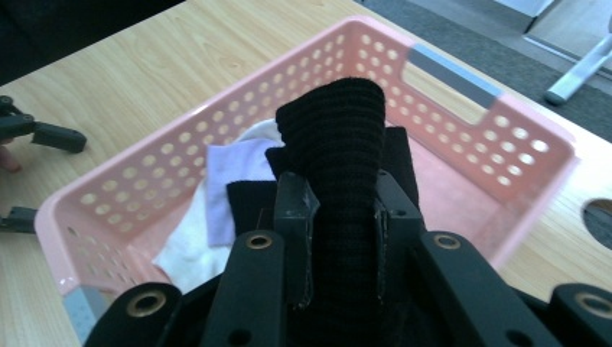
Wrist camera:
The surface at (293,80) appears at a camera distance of 279 mm.
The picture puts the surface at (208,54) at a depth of 384 mm.
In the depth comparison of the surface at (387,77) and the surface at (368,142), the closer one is the surface at (368,142).
